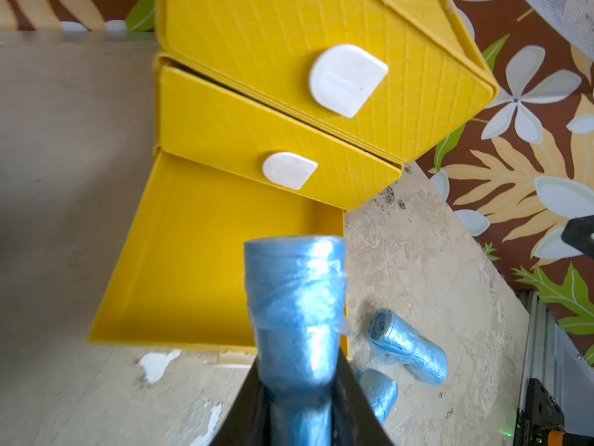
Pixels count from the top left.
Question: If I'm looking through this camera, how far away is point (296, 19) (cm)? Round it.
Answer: 12 centimeters

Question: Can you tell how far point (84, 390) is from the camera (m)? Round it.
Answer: 0.18 meters

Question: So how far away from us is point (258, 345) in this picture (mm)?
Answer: 75 millimeters

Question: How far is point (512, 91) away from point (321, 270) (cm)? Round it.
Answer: 58 centimeters

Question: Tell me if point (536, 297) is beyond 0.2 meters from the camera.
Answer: yes

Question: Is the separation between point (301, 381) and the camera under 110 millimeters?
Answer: yes

